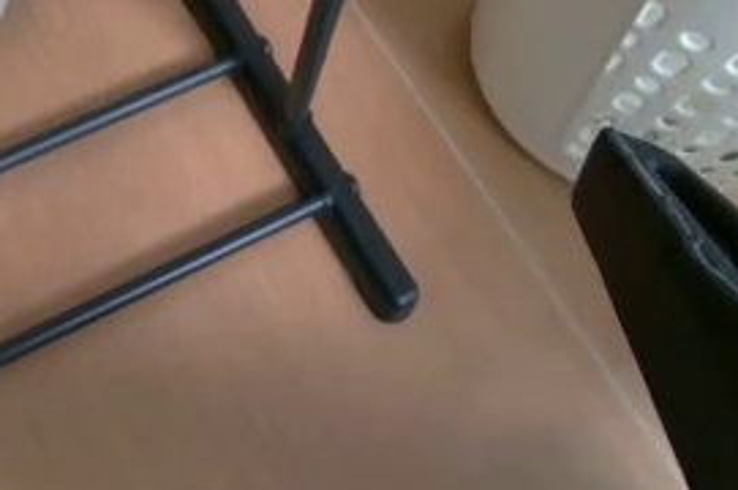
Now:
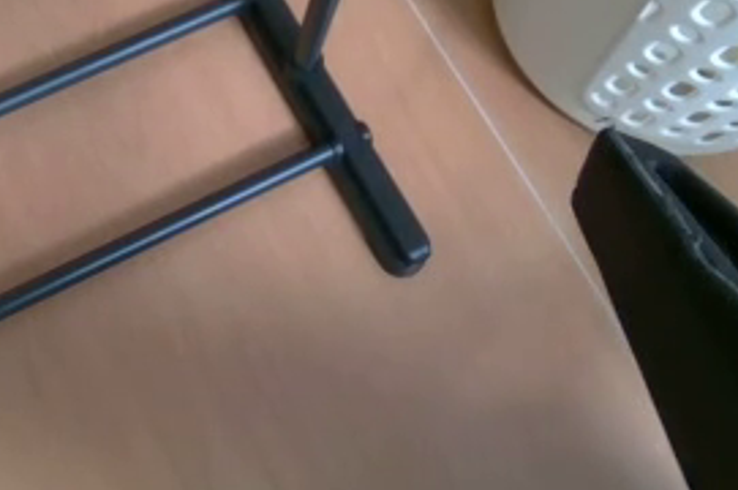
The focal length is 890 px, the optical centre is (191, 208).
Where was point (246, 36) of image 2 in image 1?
[239, 96]
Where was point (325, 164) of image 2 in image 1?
[315, 214]
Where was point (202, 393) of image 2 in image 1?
[199, 437]
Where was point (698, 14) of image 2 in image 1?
[658, 65]
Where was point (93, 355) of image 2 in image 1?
[92, 400]
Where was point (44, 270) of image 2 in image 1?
[45, 318]
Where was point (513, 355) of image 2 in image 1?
[501, 398]
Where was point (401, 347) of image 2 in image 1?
[392, 390]
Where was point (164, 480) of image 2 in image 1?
out of view
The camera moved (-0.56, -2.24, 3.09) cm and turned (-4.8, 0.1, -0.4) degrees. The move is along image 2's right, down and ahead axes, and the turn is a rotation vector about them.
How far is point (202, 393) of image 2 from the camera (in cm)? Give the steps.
In image 1: (199, 437)
Lens distortion: small
Without the rotation = (199, 437) rotated by (4.8, -0.1, 0.4) degrees = (196, 359)
Disparity in y = 359 - 393 = -34 px
Pixels from centre = 359 - 208 = 151 px
Depth = (focal length · move down - pixels from centre · move ahead) / disparity = (890 · (-2.24) - 151 · 3.09) / (-34) = (-1993.6 - 466.59) / (-34) = -2460.19 / (-34) = 72.4 cm
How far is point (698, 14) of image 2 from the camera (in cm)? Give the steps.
In image 1: (658, 65)
Lens distortion: small
Without the rotation = (658, 65) rotated by (4.8, -0.1, 0.4) degrees = (665, -9)
Disparity in x = 665 - 698 = -33 px
Pixels from centre = 665 - 191 = 474 px
Depth = (focal length · move right - pixels from centre · move ahead) / disparity = (890 · (-0.56) - 474 · 3.09) / (-33) = (-498.4 - 1464.66) / (-33) = -1963.06 / (-33) = 59.5 cm
